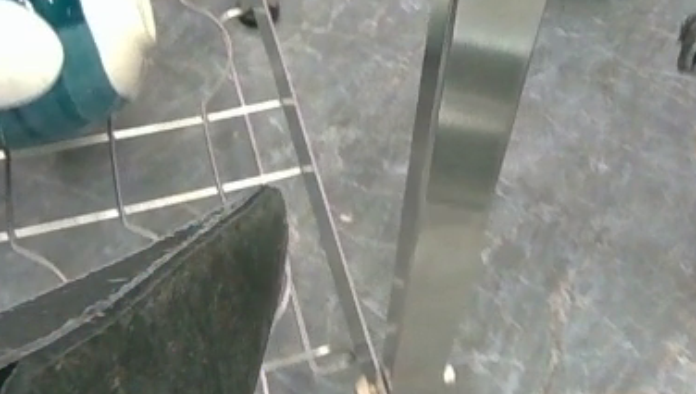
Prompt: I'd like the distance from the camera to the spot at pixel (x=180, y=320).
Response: Approx. 11.2 cm

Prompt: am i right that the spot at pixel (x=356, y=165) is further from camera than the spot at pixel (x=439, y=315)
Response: Yes

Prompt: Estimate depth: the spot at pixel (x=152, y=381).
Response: Approx. 10.6 cm

